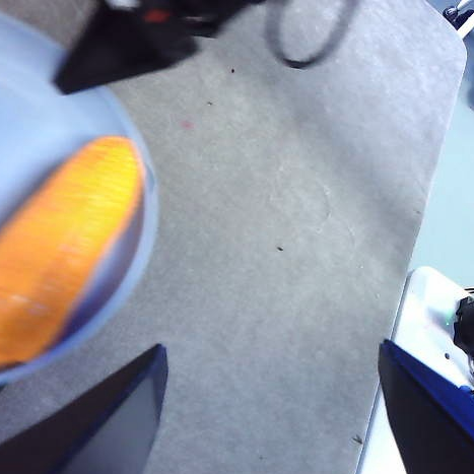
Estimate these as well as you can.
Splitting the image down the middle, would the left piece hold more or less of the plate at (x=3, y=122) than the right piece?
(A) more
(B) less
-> A
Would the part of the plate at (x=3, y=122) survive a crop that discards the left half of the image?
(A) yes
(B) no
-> B
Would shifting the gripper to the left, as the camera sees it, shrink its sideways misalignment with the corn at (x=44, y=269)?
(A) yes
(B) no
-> A
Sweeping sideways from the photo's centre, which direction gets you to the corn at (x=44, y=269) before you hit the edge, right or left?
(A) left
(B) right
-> A
